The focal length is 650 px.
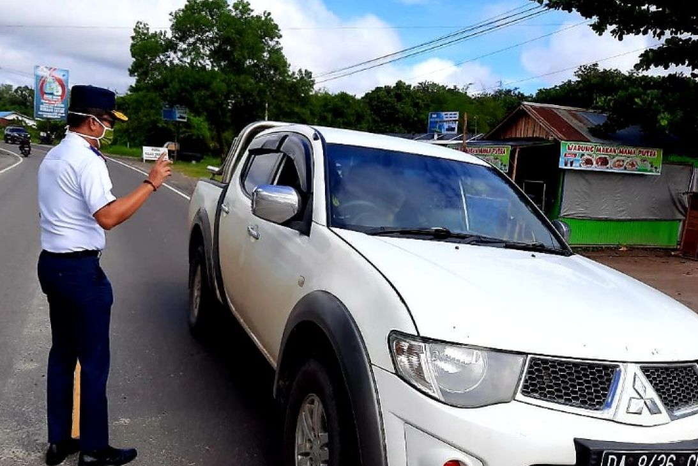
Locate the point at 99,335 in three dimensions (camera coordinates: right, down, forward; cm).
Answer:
(-126, 52, 327)

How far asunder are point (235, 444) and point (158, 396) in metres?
0.90

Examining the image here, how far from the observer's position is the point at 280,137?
4525 mm

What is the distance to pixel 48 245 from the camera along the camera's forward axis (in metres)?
3.17

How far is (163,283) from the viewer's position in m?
7.94

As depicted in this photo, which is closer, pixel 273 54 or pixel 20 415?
pixel 20 415

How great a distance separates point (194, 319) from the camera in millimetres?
5741

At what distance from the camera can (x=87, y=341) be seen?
325cm

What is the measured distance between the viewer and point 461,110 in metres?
65.7

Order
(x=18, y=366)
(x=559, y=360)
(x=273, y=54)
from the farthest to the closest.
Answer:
(x=273, y=54) → (x=18, y=366) → (x=559, y=360)

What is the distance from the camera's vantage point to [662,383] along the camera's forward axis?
2342 millimetres

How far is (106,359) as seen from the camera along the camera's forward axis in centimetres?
337

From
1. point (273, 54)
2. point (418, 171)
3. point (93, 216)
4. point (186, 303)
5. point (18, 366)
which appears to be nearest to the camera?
point (93, 216)

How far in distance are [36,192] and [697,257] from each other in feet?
59.4

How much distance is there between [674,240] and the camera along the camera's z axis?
18.0 meters

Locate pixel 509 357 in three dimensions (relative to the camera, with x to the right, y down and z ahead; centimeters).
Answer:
(54, 42, 220)

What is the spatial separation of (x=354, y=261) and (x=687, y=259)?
1519 centimetres

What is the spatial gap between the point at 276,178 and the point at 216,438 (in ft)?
5.38

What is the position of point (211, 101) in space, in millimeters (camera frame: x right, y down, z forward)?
(-10067, -9641, 47493)

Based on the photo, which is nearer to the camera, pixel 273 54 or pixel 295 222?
pixel 295 222

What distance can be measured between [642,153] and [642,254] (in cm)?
250

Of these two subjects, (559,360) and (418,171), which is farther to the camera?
(418,171)

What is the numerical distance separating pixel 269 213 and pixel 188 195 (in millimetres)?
18987
